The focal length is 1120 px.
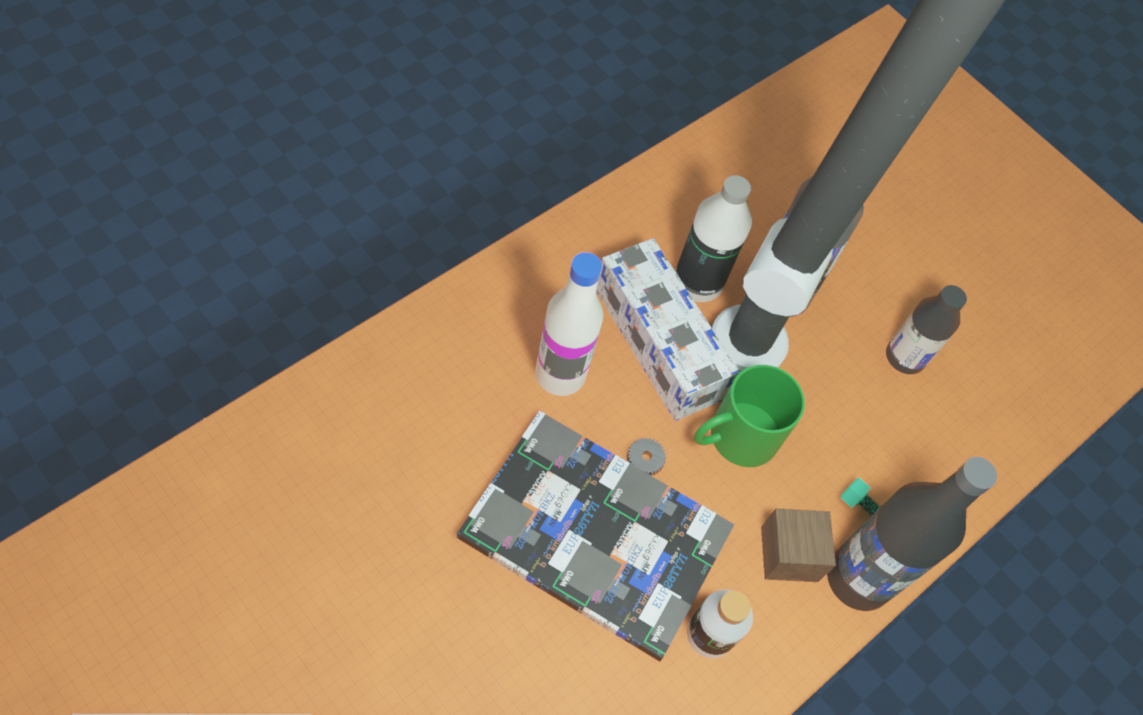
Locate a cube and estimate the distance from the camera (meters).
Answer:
(797, 545), 1.176 meters

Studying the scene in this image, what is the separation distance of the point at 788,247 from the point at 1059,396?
0.482 metres

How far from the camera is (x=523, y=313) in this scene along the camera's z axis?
4.395 ft

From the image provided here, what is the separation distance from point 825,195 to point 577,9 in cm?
157.7

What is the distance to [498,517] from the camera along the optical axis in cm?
119.7

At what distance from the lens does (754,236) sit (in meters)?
1.435

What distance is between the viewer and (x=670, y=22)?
2489 mm

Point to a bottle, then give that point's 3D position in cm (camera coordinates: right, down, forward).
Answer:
[926, 331], at (40.6, -3.0, 128.2)

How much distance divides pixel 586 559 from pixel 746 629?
0.606 feet

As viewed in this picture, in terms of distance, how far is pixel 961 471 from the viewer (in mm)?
973

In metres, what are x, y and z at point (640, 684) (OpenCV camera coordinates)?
(0.071, 0.335, 1.148)

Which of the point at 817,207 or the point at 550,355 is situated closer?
the point at 817,207

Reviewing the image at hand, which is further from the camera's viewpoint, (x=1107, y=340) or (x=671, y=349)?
(x=1107, y=340)

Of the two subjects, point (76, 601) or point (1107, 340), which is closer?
point (76, 601)

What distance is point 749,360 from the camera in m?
1.305

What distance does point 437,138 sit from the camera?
88.96 inches

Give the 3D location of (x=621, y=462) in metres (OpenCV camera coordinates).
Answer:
(0.056, 0.117, 1.244)

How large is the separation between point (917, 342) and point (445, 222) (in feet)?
3.622

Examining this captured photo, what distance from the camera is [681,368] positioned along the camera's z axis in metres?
1.249
